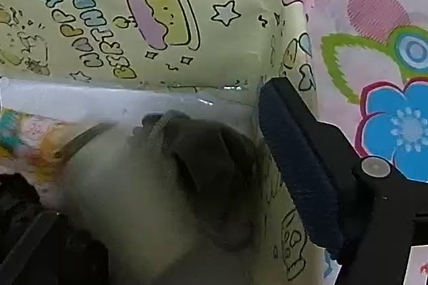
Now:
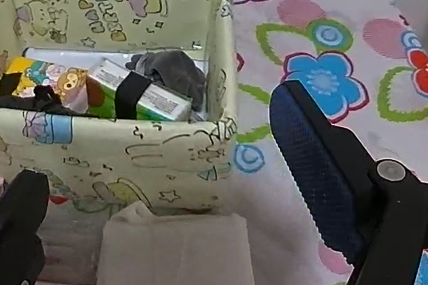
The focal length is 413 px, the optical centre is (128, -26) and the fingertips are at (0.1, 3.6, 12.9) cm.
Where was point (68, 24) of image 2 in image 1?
[49, 54]
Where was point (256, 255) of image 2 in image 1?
out of view
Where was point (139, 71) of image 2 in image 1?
[154, 152]
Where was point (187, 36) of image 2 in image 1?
[229, 74]
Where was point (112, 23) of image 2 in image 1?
[114, 56]
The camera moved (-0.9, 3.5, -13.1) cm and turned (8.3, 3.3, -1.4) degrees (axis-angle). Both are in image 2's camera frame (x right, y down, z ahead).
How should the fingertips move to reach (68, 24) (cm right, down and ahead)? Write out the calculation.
Match in image 1: (49, 54)
Lens distortion: small
With the camera's turn undone = (49, 54) rotated by (-8.3, -3.3, 1.4) degrees = (18, 117)
Parallax in y = 117 - 24 = 93 px
Pixels from centre = 117 - (-26) = 143 px
Depth = (focal length * move down - pixels from centre * move ahead) / parallax = (413 * 3.5 - 143 * (-13.1)) / 93 = (1445.5 - (-1873.3)) / 93 = 3318.8 / 93 = 35.7 cm
Right of the camera = (x - centre x) * depth / focal length = (68 - 128) * 35.7 / 413 = -5.2 cm
Down from the camera = (y - centre y) * depth / focal length = (24 - (-26)) * 35.7 / 413 = 4.3 cm
Offset = (right, down, depth) - fingertips = (-5.2, 4.3, 35.7) - (0.1, 3.6, 12.9) = (-5.3, 0.7, 22.8) cm
Between the fingers? no
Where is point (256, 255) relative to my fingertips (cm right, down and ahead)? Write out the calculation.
Match in image 1: out of view, so can't triangulate
Depth by eye: about 20.4 cm
Right of the camera: about 8.0 cm
Down from the camera: about 17.5 cm
Offset = (right, down, depth) - fingertips = (8.0, 17.5, 20.4) - (0.1, 3.6, 12.9) = (7.9, 13.9, 7.5) cm
Between the fingers? no
